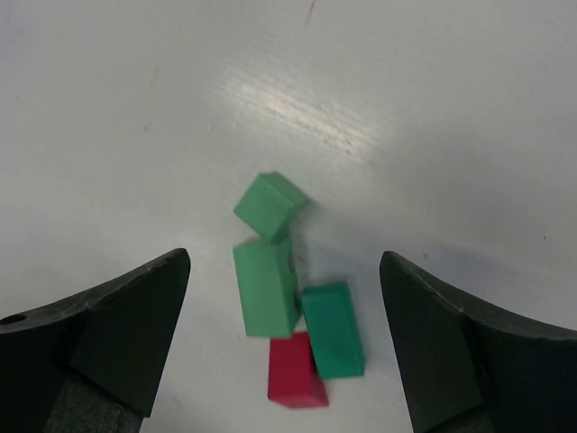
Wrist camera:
**Quick one: the tilted green cube located at (270, 205) narrower than 2.5 inches? Return a boolean.**
True

**Would the robot find the shorter green block located at (332, 329) too wide for its fingers, which open to 3 inches? Return a boolean.**
False

**In this photo, which way must the red wedge travel vertically to reach the tilted green cube located at (270, 205): up or down?**
Up

**Picture-wise, does getting the red wedge to the long green block located at (266, 287) require moving it down or up?**
Up

**Assuming the shorter green block located at (332, 329) stays put, should the tilted green cube located at (270, 205) be carried down or up in the picture to reach it?**
Down

